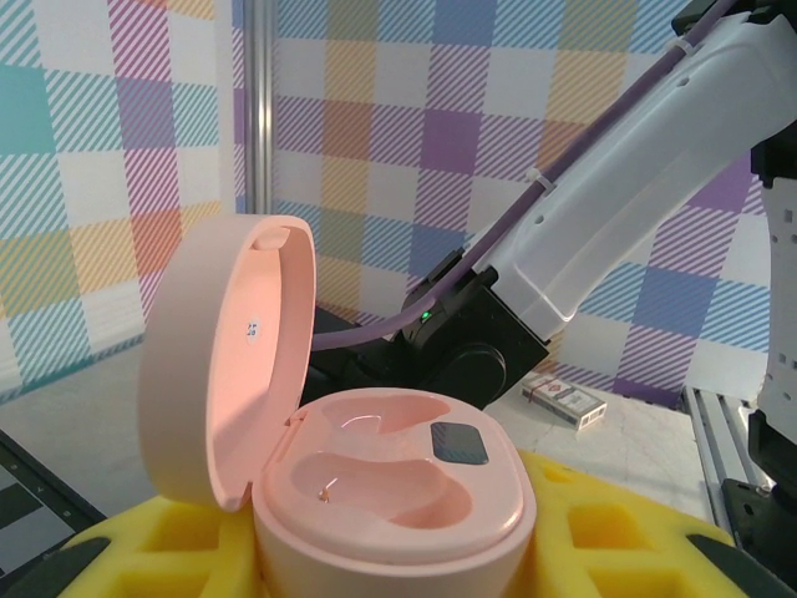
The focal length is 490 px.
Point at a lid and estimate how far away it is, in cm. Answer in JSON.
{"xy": [239, 329], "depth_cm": 8.3}
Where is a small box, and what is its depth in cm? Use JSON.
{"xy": [561, 398], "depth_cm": 60.5}
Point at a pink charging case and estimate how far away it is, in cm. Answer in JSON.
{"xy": [389, 492], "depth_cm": 6.8}
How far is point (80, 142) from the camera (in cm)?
58.1
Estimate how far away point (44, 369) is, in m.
0.596
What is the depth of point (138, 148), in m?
0.657
